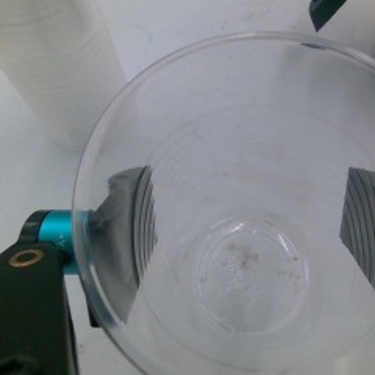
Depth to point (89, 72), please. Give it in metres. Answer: 0.21
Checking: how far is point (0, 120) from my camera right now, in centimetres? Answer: 30
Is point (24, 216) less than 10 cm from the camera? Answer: No.
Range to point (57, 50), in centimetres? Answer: 20
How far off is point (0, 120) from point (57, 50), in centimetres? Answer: 13
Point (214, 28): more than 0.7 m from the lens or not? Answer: No.
